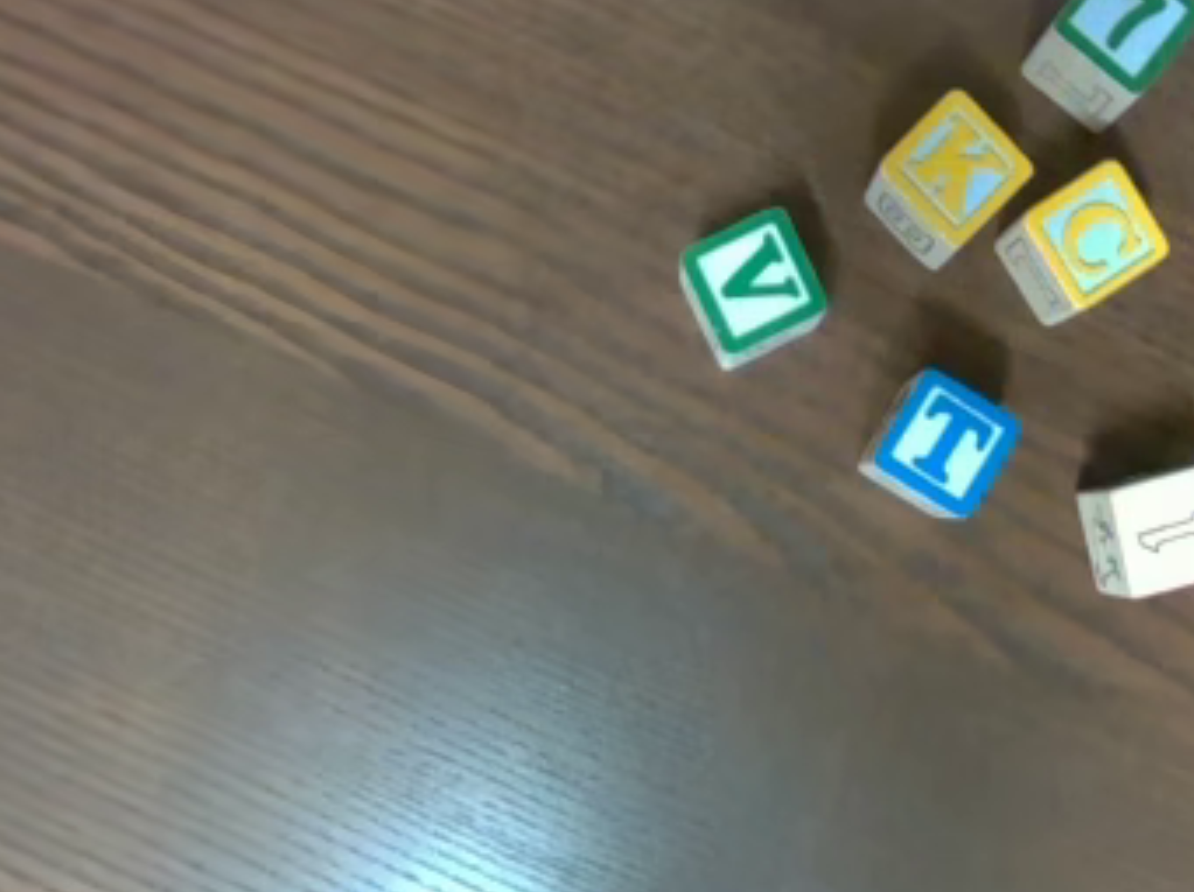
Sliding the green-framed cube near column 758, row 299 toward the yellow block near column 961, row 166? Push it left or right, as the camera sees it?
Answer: right
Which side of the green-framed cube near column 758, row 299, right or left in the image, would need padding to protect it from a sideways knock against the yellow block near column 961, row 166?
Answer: right
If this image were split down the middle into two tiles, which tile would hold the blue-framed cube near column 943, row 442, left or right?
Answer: right
